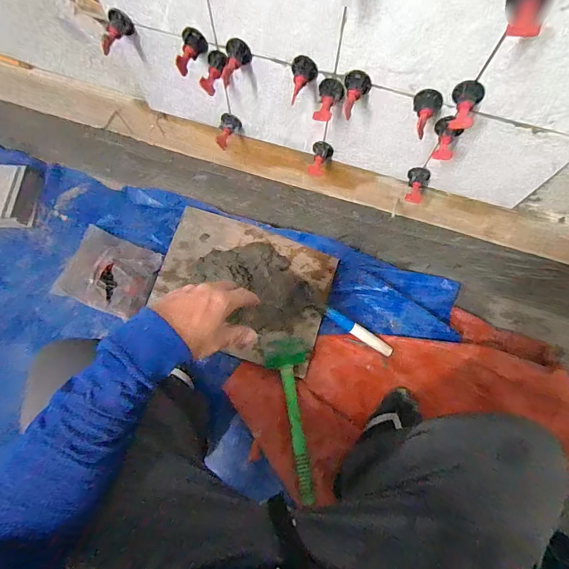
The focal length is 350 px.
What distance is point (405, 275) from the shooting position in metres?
0.861

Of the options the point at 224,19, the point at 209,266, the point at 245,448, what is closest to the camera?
the point at 224,19

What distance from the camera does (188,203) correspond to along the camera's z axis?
3.014 ft

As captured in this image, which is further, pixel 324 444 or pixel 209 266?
pixel 209 266

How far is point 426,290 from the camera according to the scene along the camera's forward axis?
0.846m

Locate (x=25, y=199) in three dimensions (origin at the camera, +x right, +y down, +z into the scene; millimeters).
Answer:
(-690, -226, 926)

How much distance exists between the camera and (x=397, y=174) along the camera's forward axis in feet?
1.749

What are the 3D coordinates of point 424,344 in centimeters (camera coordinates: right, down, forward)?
(33.4, 14.3, 82.9)

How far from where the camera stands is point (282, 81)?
44.5 centimetres

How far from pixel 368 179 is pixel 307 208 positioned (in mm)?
208

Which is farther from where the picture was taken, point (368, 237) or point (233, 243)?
point (233, 243)

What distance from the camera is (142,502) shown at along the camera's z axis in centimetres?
42.0

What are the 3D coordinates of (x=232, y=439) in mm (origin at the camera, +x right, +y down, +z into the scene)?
(-119, 354, 794)

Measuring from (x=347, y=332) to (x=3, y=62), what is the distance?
86.8cm

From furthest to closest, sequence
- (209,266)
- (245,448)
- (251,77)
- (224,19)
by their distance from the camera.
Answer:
(209,266), (245,448), (251,77), (224,19)

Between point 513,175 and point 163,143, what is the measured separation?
0.584 metres

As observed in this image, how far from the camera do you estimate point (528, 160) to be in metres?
0.439

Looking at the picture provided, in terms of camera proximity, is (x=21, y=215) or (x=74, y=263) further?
(x=21, y=215)

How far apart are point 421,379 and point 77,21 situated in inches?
35.73

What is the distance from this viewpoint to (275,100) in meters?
0.477

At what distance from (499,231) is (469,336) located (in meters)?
0.344

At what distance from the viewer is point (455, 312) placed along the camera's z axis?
87.4 cm

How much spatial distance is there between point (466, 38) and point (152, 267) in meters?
0.772
